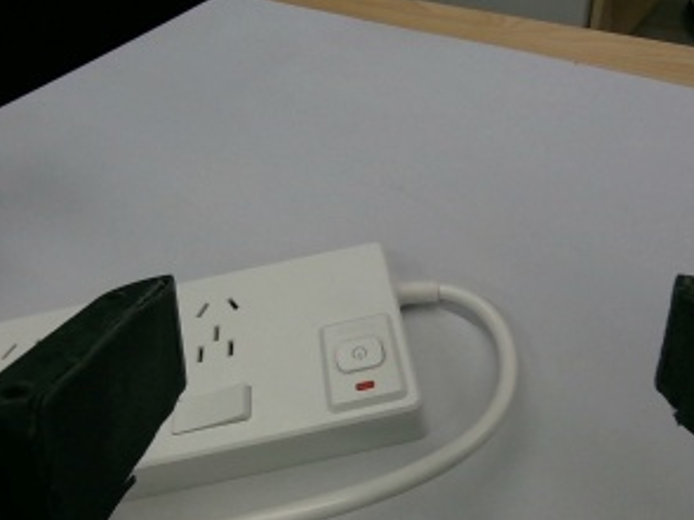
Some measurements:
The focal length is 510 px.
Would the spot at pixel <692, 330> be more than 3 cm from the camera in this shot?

yep

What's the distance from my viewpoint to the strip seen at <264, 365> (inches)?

Looks like 8 in.

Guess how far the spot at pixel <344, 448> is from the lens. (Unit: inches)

It's roughly 8 in from the lens.

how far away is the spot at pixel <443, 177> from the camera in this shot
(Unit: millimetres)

I'd estimate 297 mm.

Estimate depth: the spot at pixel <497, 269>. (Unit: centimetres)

24 cm, roughly.

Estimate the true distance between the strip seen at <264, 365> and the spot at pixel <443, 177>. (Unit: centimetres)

Somewhere around 16 cm.

